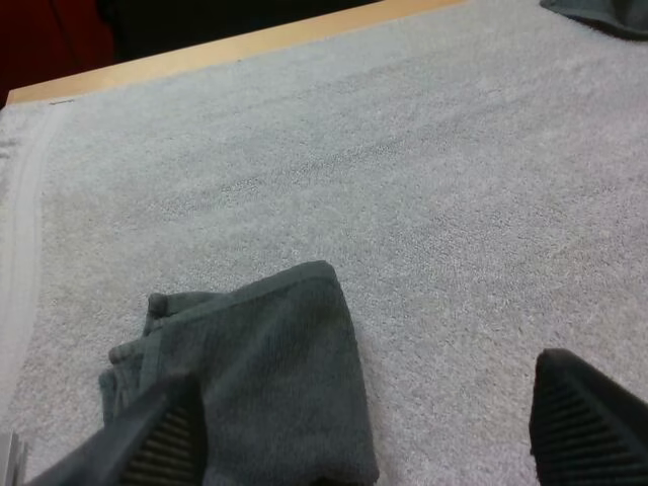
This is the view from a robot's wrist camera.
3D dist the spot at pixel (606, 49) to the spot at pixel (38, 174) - 41.8 cm.
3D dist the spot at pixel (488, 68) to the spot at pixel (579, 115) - 8.3 cm.
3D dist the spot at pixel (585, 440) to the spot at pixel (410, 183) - 30.7 cm.
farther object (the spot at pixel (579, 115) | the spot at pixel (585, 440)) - The spot at pixel (579, 115).
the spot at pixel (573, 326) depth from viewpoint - 30.3 cm.
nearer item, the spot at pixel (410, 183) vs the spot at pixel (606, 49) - The spot at pixel (410, 183).
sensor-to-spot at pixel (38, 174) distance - 42.4 cm.
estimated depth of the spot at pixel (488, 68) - 46.1 cm.
